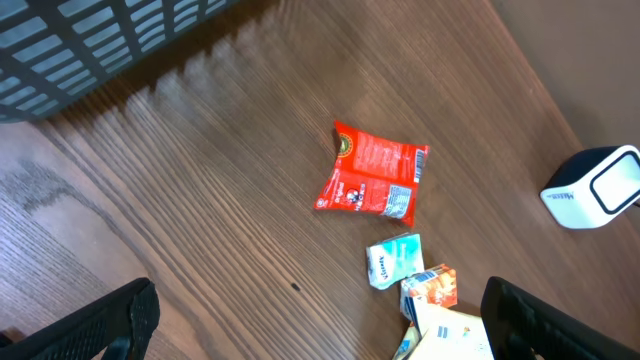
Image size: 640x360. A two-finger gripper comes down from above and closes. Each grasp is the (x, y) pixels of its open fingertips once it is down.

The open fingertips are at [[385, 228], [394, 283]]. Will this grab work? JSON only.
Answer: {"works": true}

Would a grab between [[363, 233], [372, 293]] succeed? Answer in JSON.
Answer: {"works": true}

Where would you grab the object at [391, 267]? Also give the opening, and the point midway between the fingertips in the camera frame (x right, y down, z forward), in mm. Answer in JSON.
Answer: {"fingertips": [[369, 227], [393, 289]], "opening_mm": 89, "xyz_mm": [78, 100, 415]}

